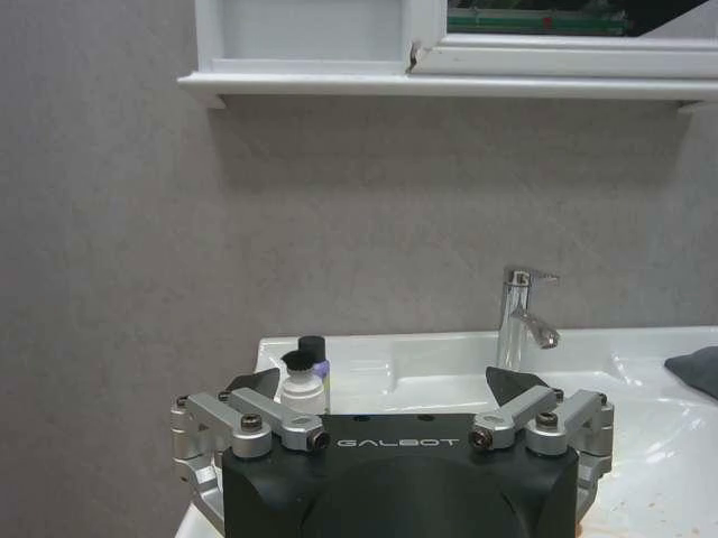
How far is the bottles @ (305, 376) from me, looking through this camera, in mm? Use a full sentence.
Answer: Along the camera's viewing axis, the bottles @ (305, 376) is 432 mm out.
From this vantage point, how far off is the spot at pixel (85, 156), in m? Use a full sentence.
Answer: The z-distance from the camera to the spot at pixel (85, 156) is 0.643 m.
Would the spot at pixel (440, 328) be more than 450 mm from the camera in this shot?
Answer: yes
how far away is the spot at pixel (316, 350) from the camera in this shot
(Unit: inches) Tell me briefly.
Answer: The spot at pixel (316, 350) sits 20.4 in from the camera.
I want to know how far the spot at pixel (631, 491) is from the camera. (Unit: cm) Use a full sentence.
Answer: Measured from the camera, the spot at pixel (631, 491) is 58.7 cm away.
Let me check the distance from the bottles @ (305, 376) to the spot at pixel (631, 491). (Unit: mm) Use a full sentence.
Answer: A straight line from the bottles @ (305, 376) to the spot at pixel (631, 491) would be 484 mm long.
